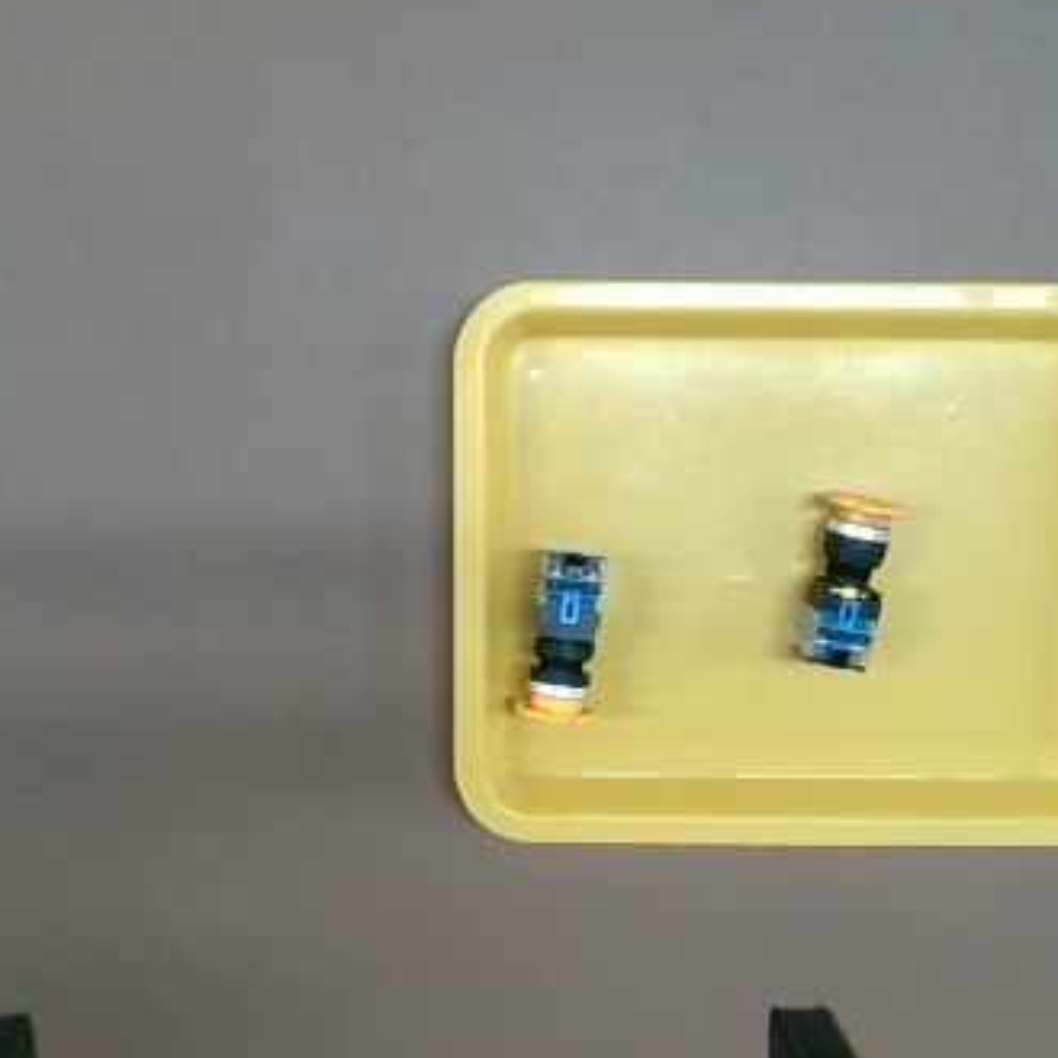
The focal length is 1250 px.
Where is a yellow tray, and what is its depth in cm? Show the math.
Position in the image: (654, 429)
Edge pixels: (821, 284), (821, 840)
Apparent size = 840 − 284 = 556 px
Real size ≈ 26.3 cm
Depth = focal length × real size / apparent size = 1250 × 26.3 / 556 = 59.1 cm
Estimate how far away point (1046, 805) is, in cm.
60.5
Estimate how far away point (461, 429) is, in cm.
57.2
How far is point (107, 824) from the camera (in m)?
0.63
